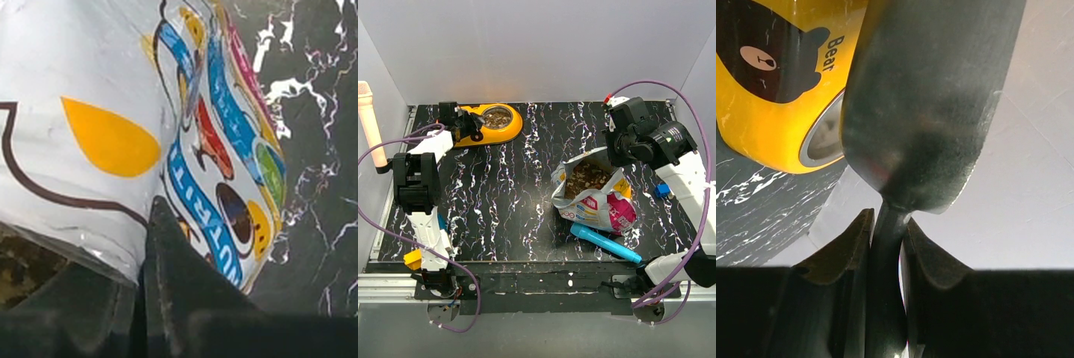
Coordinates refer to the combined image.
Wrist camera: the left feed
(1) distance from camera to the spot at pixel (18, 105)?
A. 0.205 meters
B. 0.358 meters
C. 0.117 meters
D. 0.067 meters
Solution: C.
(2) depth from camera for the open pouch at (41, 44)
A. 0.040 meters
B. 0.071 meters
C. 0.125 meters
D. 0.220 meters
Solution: C.
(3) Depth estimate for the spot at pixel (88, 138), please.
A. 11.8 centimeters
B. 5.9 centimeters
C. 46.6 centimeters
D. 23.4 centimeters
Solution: A.
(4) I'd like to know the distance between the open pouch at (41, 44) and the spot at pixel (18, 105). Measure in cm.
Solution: 1.6 centimeters
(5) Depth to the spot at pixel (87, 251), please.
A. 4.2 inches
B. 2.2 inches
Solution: A.
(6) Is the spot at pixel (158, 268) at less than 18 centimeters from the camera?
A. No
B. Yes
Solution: B.
